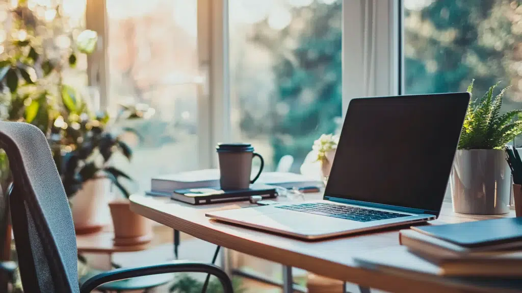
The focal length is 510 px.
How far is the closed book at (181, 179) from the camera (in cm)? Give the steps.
Edges: (150, 185), (219, 177)
Actual size ≈ 18.5 cm
Apparent size = sqrt((219 - 150)^2 + (185 - 177)^2) = 69 px
Depth = focal length * actual size / apparent size = 510 * 18.5 / 69 = 136.7 cm
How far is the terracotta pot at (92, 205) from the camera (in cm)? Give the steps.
Edges: (90, 179), (90, 233)
Actual size ≈ 22.8 cm
Apparent size = 233 - 179 = 54 px
Depth = focal length * actual size / apparent size = 510 * 22.8 / 54 = 215.3 cm
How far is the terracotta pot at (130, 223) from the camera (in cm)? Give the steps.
Edges: (128, 200), (128, 247)
Actual size ≈ 17.5 cm
Apparent size = 247 - 200 = 47 px
Depth = focal length * actual size / apparent size = 510 * 17.5 / 47 = 189.9 cm
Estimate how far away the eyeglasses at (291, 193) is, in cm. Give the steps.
Edges: (276, 192), (304, 196)
Actual size ≈ 7.1 cm
Apparent size = sqrt((304 - 276)^2 + (196 - 192)^2) = 28 px
Depth = focal length * actual size / apparent size = 510 * 7.1 / 28 = 129.3 cm
